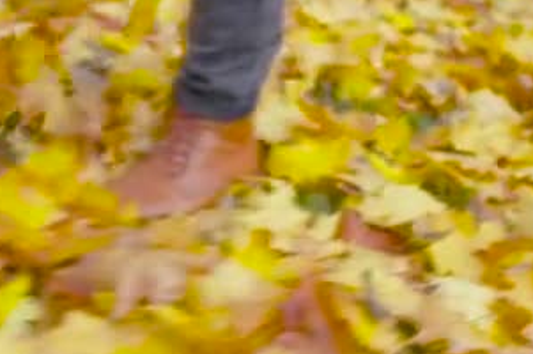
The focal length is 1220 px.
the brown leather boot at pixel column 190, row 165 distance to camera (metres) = 1.8
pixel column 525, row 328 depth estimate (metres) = 1.5
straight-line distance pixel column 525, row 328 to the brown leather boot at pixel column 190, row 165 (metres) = 0.5
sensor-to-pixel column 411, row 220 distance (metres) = 1.8
